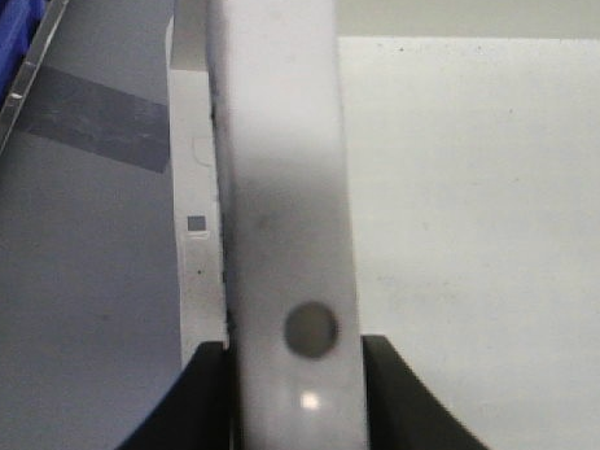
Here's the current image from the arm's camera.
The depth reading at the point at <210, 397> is 9.4 centimeters.
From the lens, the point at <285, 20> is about 9.1 centimeters away.
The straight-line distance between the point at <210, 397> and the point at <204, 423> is 0.7 centimeters.
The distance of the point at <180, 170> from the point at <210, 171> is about 1.1 centimeters.
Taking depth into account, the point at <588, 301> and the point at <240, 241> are 27.9 centimeters apart.
